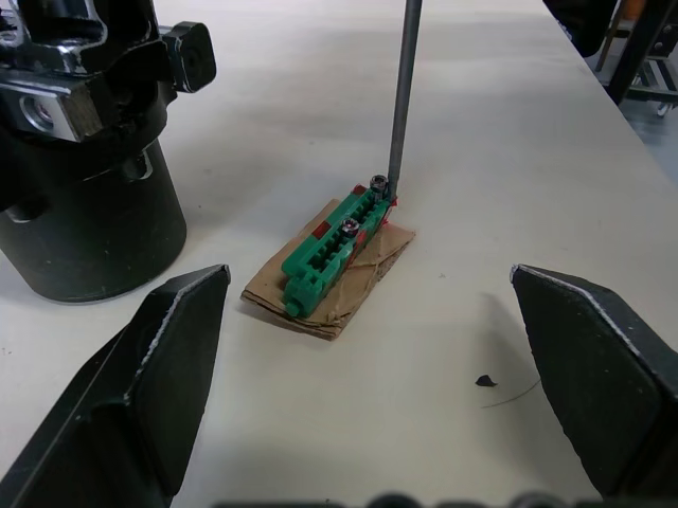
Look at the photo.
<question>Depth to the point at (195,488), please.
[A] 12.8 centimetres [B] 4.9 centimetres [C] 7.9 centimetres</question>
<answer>C</answer>
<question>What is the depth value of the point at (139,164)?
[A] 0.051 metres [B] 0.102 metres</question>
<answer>B</answer>
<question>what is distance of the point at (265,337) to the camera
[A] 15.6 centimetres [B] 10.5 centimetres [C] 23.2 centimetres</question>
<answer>B</answer>
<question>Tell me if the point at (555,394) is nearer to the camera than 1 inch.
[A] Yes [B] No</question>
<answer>B</answer>
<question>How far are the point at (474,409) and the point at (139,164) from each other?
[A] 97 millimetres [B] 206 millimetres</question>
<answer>A</answer>
